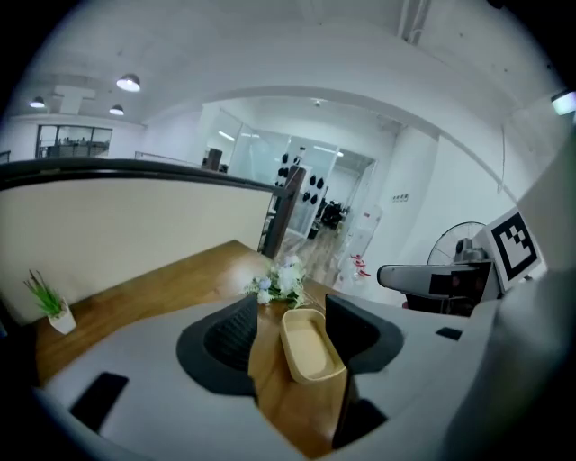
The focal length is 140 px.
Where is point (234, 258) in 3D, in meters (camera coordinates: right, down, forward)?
(-0.214, 0.116, 0.501)

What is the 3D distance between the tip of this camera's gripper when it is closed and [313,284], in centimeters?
44.7

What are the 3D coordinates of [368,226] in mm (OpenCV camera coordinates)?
(1313, -43, 2078)

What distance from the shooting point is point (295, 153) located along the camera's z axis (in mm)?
3115

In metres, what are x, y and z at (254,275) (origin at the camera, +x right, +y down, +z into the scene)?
(-0.124, 0.162, 0.456)

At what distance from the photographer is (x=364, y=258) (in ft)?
6.64

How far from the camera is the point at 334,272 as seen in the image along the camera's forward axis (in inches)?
84.80

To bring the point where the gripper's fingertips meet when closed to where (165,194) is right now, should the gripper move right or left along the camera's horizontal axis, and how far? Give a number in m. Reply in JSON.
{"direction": "left", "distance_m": 0.326}

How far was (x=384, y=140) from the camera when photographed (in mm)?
2324

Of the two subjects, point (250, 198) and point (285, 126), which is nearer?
point (250, 198)

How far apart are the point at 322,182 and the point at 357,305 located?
3238 millimetres

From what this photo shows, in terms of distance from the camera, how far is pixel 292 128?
2945 millimetres

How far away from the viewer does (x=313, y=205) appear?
3182 mm

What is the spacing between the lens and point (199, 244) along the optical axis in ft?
1.44

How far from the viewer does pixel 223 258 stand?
475mm

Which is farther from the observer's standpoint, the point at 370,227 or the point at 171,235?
the point at 370,227

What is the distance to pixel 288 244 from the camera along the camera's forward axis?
2661 mm

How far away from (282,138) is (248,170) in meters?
1.29

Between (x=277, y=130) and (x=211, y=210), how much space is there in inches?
143.57

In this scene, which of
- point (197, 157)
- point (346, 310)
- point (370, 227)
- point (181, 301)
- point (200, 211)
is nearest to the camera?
point (346, 310)

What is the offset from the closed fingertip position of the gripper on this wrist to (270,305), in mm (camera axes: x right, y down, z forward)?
(-63, 166, 246)

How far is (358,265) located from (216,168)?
2.39m

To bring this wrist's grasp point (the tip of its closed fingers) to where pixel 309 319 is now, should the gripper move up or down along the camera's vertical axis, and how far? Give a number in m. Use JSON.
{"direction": "down", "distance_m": 0.189}

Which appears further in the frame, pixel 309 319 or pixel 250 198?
pixel 250 198

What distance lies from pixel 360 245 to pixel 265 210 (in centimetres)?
194.1

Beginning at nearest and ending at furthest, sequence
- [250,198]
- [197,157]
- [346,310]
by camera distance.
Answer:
[346,310] → [250,198] → [197,157]

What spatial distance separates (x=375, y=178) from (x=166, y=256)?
333.3 cm
